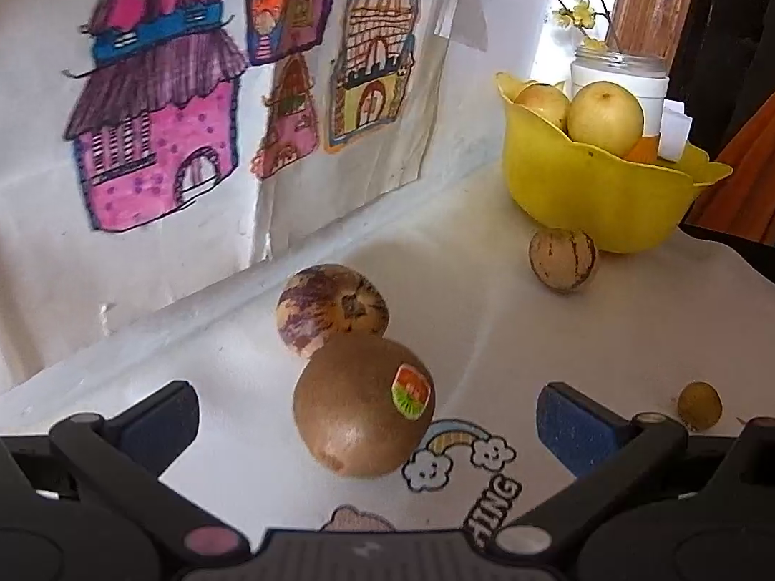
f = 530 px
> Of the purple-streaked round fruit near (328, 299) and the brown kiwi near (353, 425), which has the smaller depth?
The brown kiwi, it seems.
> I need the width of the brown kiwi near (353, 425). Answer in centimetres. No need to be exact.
That'd be about 5 centimetres.
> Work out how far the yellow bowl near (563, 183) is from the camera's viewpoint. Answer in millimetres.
Approximately 381 millimetres.
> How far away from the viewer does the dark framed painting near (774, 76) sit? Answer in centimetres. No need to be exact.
Estimated at 61 centimetres.
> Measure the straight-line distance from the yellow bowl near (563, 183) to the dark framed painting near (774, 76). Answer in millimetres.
579 millimetres
